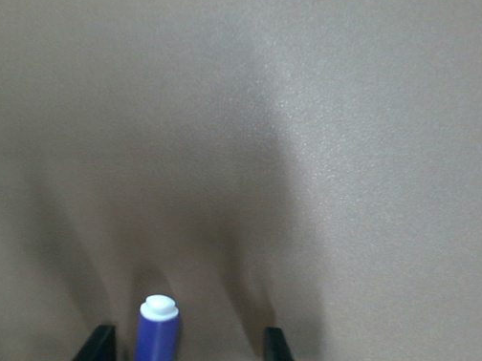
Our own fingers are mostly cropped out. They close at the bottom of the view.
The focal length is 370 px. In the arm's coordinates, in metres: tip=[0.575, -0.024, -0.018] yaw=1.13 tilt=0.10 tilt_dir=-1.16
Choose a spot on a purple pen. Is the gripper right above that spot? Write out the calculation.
Purple pen: at (157, 329)
Spot straight below the gripper: (189, 344)
Gap right in the image ≈ -0.010 m
Gap up in the image ≈ 0.017 m
Image right, in the arm's axes = (cos(yaw), sin(yaw)) = (cos(1.13), sin(1.13)) = (0.427, 0.904)
Image up, in the arm's axes = (-sin(yaw), cos(yaw)) = (-0.904, 0.427)
Move = gap right × image right + gap up × image up = -0.010 × (0.427, 0.904) + 0.017 × (-0.904, 0.427) = (-0.020, -0.002) m
New position = tip + move = (0.575, -0.024) + (-0.020, -0.002) = (0.555, -0.026) m
Length of the move = √((-0.020)² + (-0.002)²) = 0.02010 m
Lined up (within 0.02 m)? 0.02010 ≥ 0.02, so no
